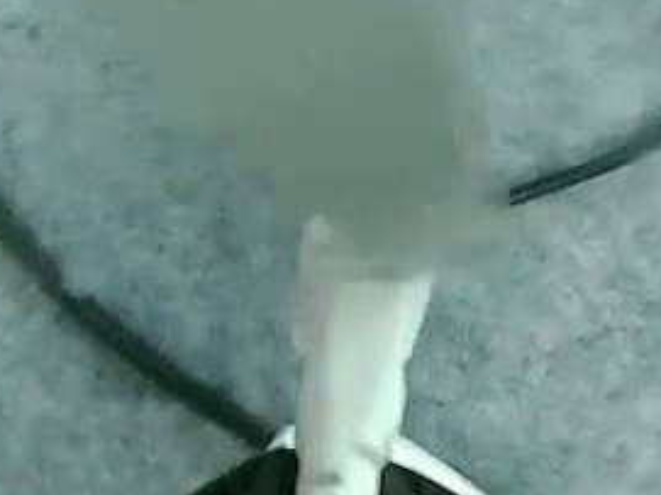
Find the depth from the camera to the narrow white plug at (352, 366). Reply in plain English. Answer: Maybe 5.0 inches.
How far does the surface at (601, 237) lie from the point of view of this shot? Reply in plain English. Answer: It's 8.0 inches away.
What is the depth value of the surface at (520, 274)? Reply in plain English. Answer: About 8.0 inches.
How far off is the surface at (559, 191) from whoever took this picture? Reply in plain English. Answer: The camera is 8.1 inches from the surface at (559, 191).
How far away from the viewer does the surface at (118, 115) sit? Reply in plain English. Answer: Approximately 8.4 inches.
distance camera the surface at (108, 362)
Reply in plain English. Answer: Depth: 7.9 inches.
